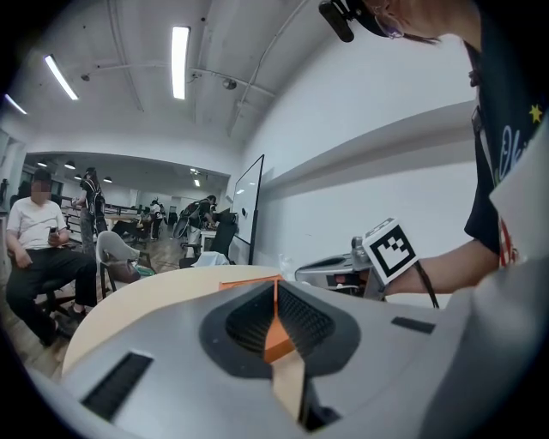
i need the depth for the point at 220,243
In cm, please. About 157.6 centimeters.
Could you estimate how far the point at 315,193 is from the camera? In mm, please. It's roughly 938 millimeters from the lens.
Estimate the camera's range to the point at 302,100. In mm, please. Depth: 940 millimeters.
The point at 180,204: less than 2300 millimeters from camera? no
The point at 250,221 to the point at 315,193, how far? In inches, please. I get 25.6 inches.
